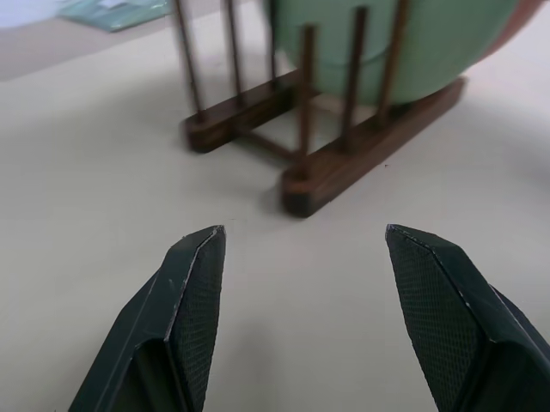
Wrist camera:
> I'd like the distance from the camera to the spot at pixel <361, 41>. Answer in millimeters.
168
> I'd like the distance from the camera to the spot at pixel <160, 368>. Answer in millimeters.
60
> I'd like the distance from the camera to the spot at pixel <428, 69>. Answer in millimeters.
203
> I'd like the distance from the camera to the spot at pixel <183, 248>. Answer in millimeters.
79
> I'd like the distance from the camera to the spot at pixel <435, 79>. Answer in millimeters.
211
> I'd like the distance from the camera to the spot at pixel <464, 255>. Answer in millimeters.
75
